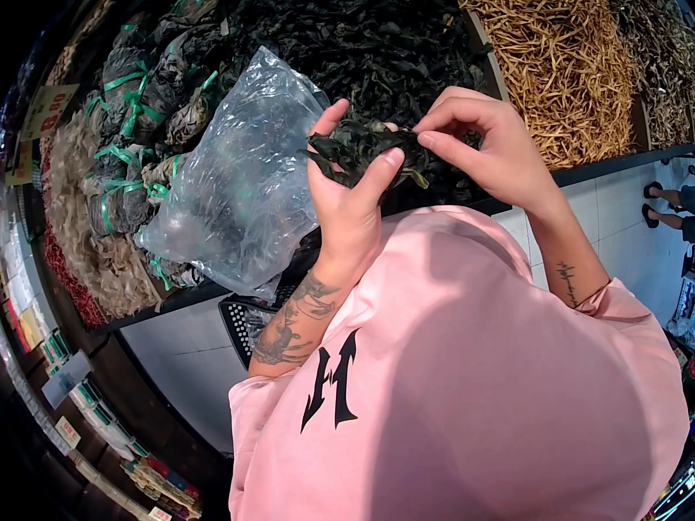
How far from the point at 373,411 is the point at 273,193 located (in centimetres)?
26.2

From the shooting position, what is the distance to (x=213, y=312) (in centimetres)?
173.1

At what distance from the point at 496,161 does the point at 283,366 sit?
12.73 inches

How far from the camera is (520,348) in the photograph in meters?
0.144

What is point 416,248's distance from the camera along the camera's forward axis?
0.899 ft

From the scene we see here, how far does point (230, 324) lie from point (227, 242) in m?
0.779

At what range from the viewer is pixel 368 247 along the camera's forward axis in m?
0.242

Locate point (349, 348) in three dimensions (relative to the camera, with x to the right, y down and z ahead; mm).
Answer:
(1, 74, 214)

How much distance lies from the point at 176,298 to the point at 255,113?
0.493 m

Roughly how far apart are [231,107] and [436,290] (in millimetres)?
293

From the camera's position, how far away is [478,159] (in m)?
0.169

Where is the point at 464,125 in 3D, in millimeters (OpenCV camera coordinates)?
(111, -132, 216)

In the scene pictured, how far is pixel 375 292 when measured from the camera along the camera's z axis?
26.4cm

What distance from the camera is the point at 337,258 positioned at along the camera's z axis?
239 mm

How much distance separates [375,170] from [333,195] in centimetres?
4.4

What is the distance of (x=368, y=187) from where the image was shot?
0.652 ft

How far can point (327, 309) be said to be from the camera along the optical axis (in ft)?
0.928

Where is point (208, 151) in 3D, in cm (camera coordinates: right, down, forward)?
(-17.2, -12.9, 27.1)
